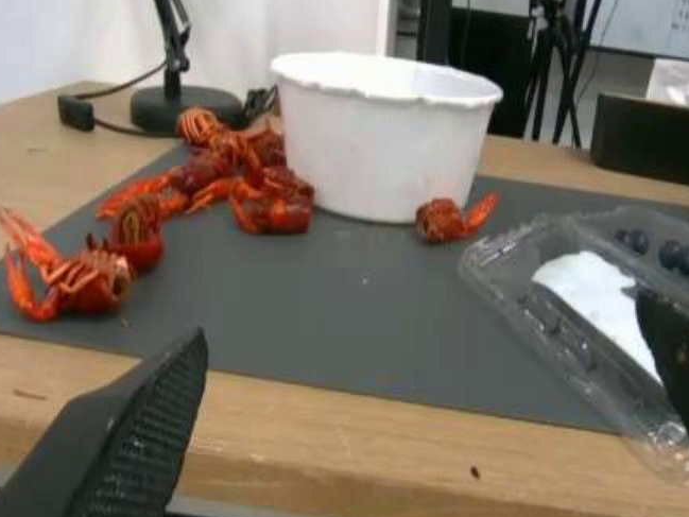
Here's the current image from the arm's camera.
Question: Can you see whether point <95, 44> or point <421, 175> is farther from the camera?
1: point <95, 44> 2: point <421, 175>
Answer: 1

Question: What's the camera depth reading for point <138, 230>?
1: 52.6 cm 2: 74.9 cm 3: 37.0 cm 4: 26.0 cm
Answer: 3

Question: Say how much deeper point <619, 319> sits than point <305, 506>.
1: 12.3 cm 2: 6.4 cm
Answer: 2

